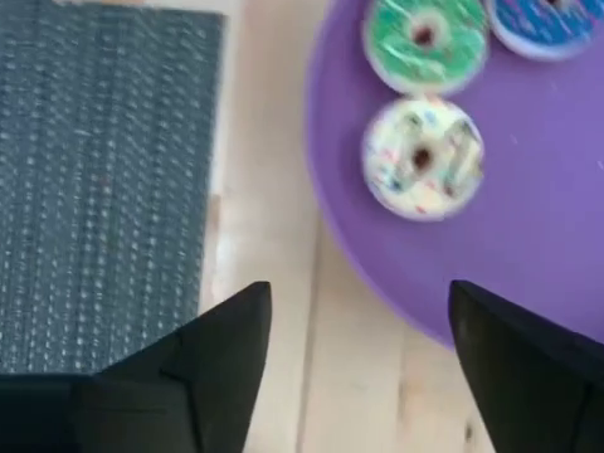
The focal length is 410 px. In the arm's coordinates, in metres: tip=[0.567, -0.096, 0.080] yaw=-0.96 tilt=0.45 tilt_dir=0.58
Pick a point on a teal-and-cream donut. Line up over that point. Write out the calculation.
Teal-and-cream donut: at (425, 35)
Going straight down, the gripper lands at: (348, 291)
Gap right in the image ≈ 0.028 m
Gap up in the image ≈ 0.098 m
Image right, in the arm's axes = (cos(yaw), sin(yaw)) = (cos(-0.96), sin(-0.96)) = (0.574, -0.819)
Image up, in the arm's axes = (-sin(yaw), cos(yaw)) = (0.819, 0.574)
Move = gap right · image right + gap up · image up = 0.028 · (0.574, -0.819) + 0.098 · (0.819, 0.574) = (0.096, 0.033) m
Goal = tip + move = (0.567, -0.096) + (0.096, 0.033) = (0.663, -0.063) m
Length of the move = √(0.096² + 0.033²) = 0.102 m
Already lined up (within 0.02 m)? 0.102 ≥ 0.02, so no
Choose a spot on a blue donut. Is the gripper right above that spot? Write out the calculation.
Blue donut: at (545, 29)
Going straight down, the gripper lands at: (348, 291)
Gap right in the image ≈ 0.077 m
Gap up in the image ≈ 0.103 m
Image right, in the arm's axes = (cos(yaw), sin(yaw)) = (cos(-0.96), sin(-0.96)) = (0.574, -0.819)
Image up, in the arm's axes = (-sin(yaw), cos(yaw)) = (0.819, 0.574)
Move = gap right · image right + gap up · image up = 0.077 · (0.574, -0.819) + 0.103 · (0.819, 0.574) = (0.129, -0.004) m
Goal = tip + move = (0.567, -0.096) + (0.129, -0.004) = (0.696, -0.100) m
Length of the move = √(0.129² + (-0.004)²) = 0.129 m
Lined up (within 0.02 m)? 0.129 ≥ 0.02, so no
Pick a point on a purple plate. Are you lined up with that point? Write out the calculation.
Purple plate: at (588, 234)
Going straight down, the gripper lands at: (348, 291)
Gap right in the image ≈ 0.100 m
Gap up in the image ≈ 0.024 m
Image right, in the arm's axes = (cos(yaw), sin(yaw)) = (cos(-0.96), sin(-0.96)) = (0.574, -0.819)
Image up, in the arm's axes = (-sin(yaw), cos(yaw)) = (0.819, 0.574)
Move = gap right · image right + gap up · image up = 0.100 · (0.574, -0.819) + 0.024 · (0.819, 0.574) = (0.077, -0.068) m
Goal = tip + move = (0.567, -0.096) + (0.077, -0.068) = (0.644, -0.164) m
Length of the move = √(0.077² + (-0.068)²) = 0.103 m
Lined up (within 0.02 m)? 0.103 ≥ 0.02, so no
